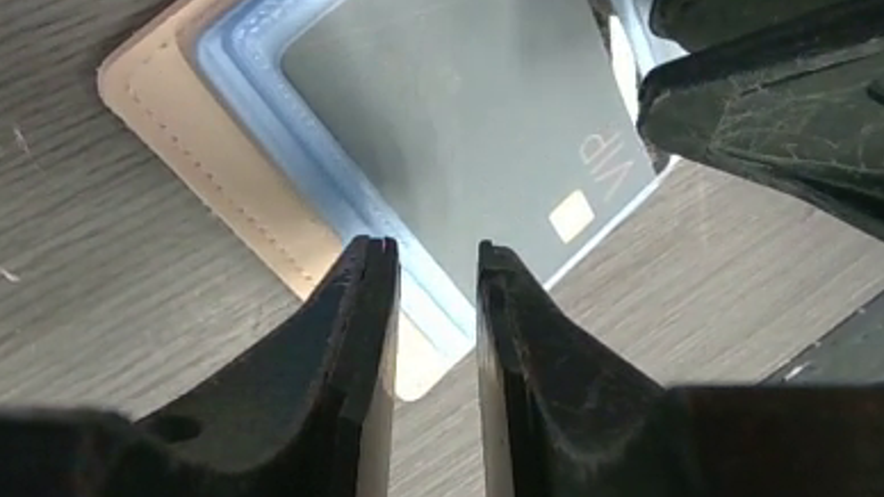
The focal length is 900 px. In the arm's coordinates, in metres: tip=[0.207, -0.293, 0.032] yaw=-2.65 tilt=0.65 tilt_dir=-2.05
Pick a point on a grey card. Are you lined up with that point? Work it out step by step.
Grey card: pixel (459, 76)
Spot straight below the gripper: (398, 223)
Gap right in the image ≈ 0.012 m
Gap up in the image ≈ 0.027 m
Image right, in the arm's axes = (cos(yaw), sin(yaw)) = (cos(-2.65), sin(-2.65)) = (-0.882, -0.472)
Image up, in the arm's axes = (-sin(yaw), cos(yaw)) = (0.472, -0.882)
Move = gap right × image right + gap up × image up = 0.012 × (-0.882, -0.472) + 0.027 × (0.472, -0.882) = (0.002, -0.029) m
Goal = tip + move = (0.207, -0.293) + (0.002, -0.029) = (0.209, -0.322) m
Length of the move = √(0.002² + (-0.029)²) = 0.029 m
Lined up (within 0.02 m)? 0.029 ≥ 0.02, so no
